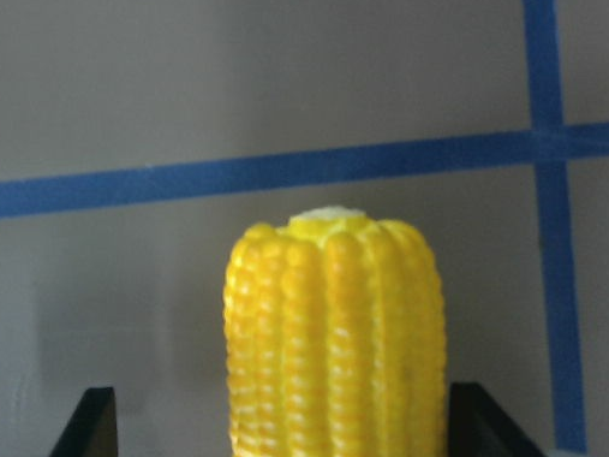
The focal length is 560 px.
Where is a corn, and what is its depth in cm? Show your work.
Location: (334, 326)
Edge pixels: (227, 348), (445, 346)
Size in pixels = √((445 - 227)² + (348 - 346)²) = 218 px
Actual size ≈ 5.1 cm
Distance from the camera = focal length × actual size / size in pixels = 560 × 5.1 / 218 = 13.1 cm
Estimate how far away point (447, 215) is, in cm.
16.8
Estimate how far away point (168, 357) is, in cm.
16.5
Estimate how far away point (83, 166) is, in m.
0.160
